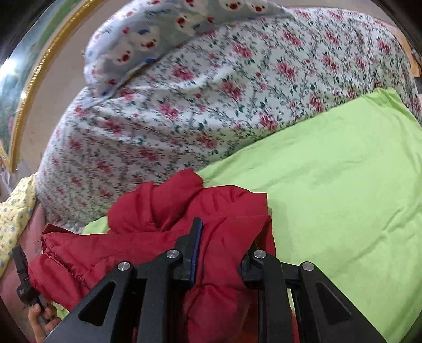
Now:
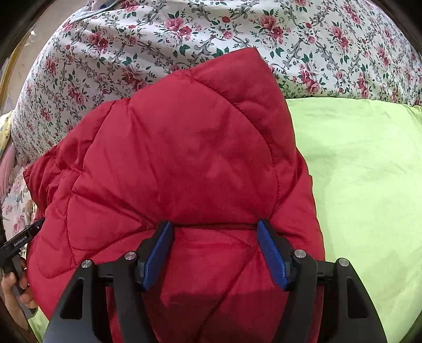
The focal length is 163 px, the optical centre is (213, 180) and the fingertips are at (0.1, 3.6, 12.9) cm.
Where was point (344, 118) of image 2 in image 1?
[301, 140]
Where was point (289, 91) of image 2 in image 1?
[256, 135]
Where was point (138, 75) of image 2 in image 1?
[151, 150]
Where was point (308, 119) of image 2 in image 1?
[272, 152]
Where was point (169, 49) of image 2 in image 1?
[167, 130]
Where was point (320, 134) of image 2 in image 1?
[280, 161]
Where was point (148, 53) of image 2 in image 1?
[153, 134]
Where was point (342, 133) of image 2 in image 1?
[299, 153]
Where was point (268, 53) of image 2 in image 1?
[233, 114]
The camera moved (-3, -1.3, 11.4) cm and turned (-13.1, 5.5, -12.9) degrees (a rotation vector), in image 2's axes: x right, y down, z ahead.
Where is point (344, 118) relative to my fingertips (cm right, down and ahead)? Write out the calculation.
Match in image 1: (301, 140)
Lens distortion: too large to triangulate
Estimated depth ≈ 17.9 cm
Right of the camera ≈ 20.5 cm
Down from the camera ≈ -9.6 cm
From the fingertips = (right, down, depth) - fingertips = (20.5, -9.6, 17.9) - (0.1, 3.6, 12.9) = (20.4, -13.2, 5.0) cm
Would the fingertips close on that exact spot? no
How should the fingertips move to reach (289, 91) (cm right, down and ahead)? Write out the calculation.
Match in image 1: (256, 135)
Lens distortion: too large to triangulate
Estimated depth ≈ 21.7 cm
Right of the camera ≈ 12.4 cm
Down from the camera ≈ -14.7 cm
From the fingertips = (right, down, depth) - fingertips = (12.4, -14.7, 21.7) - (0.1, 3.6, 12.9) = (12.3, -18.3, 8.8) cm
Would the fingertips close on that exact spot? no
